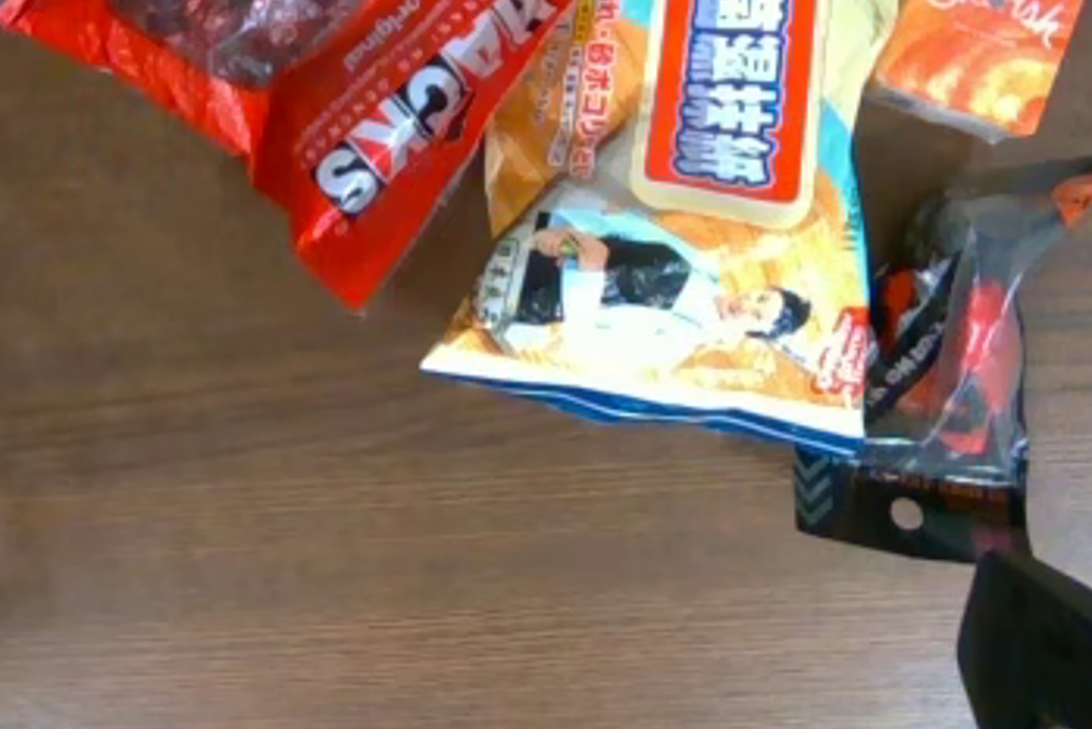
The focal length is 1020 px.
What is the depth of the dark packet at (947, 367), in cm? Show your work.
Actual span ≈ 12.1 cm
Edge pixels: (900, 550), (1000, 169)
Span in the image = √((1000 - 900)² + (550 - 169)²) = 394 px
Distance = focal length × actual span / span in the image = 1020 × 12.1 / 394 = 31.3 cm
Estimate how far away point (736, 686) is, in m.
0.33
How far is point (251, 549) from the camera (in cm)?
33.7
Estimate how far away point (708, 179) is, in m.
0.28
